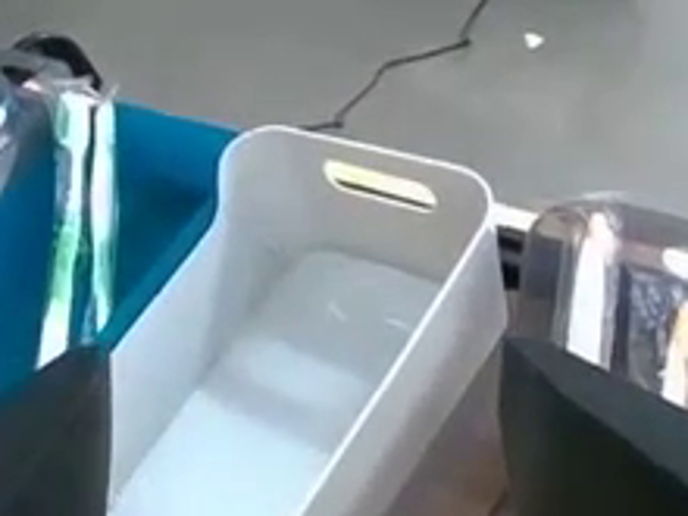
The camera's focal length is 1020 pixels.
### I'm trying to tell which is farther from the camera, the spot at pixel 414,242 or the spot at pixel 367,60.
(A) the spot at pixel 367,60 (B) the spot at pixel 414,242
(A)

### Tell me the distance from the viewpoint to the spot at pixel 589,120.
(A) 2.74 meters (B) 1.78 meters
(B)

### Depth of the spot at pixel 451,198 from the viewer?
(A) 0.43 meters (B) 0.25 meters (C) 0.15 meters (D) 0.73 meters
(A)

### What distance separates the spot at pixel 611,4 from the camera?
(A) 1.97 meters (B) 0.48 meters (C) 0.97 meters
(A)

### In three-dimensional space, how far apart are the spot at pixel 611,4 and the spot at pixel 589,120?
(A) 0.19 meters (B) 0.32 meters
(B)

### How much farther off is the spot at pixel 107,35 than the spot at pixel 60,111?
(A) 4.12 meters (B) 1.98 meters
(B)

